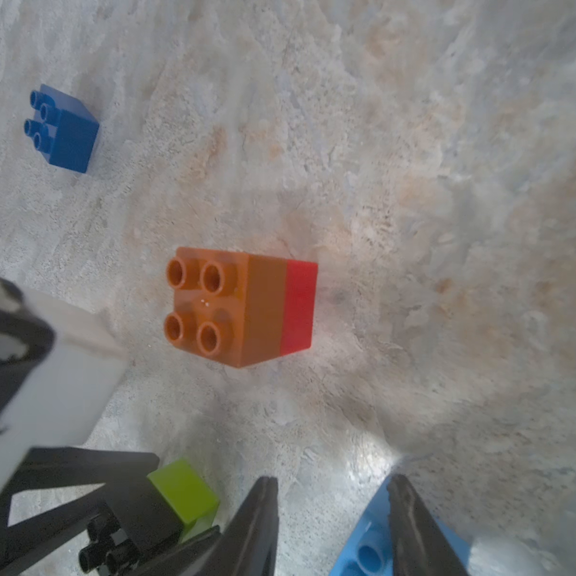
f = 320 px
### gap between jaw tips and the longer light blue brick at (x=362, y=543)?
19 mm

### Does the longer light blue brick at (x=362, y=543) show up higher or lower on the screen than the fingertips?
lower

